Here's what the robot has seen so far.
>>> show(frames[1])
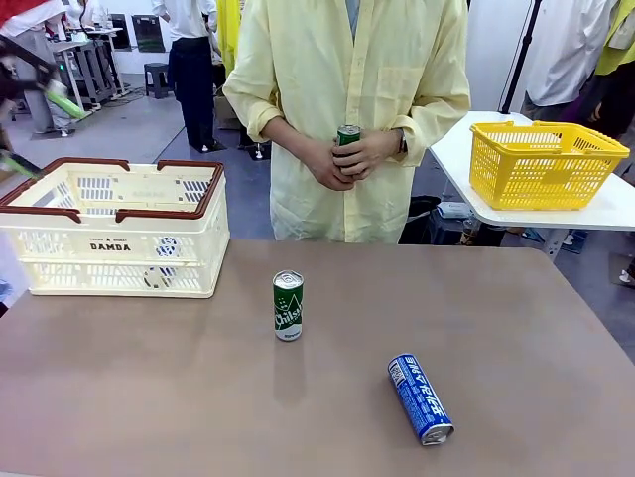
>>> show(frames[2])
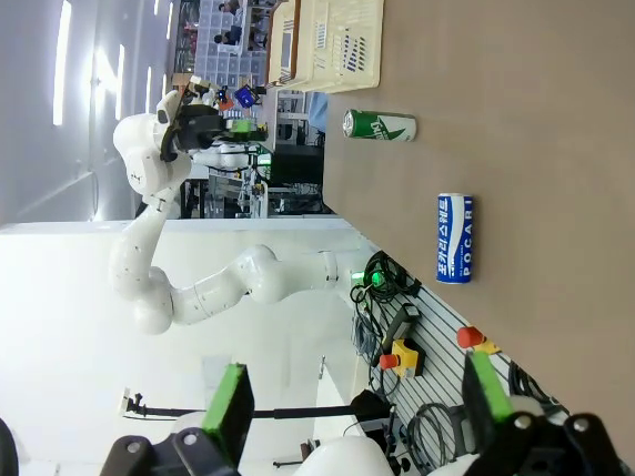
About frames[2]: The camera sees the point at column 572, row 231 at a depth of 39 cm.
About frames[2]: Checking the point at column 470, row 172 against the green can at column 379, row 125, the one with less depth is the point at column 470, row 172.
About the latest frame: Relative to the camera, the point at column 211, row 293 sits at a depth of 108 cm.
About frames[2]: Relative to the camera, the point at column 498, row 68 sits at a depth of 49 cm.
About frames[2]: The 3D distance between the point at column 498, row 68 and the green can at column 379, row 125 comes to 27 cm.
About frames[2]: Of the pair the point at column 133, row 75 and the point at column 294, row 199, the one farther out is the point at column 133, row 75.
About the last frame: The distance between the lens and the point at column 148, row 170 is 79 cm.
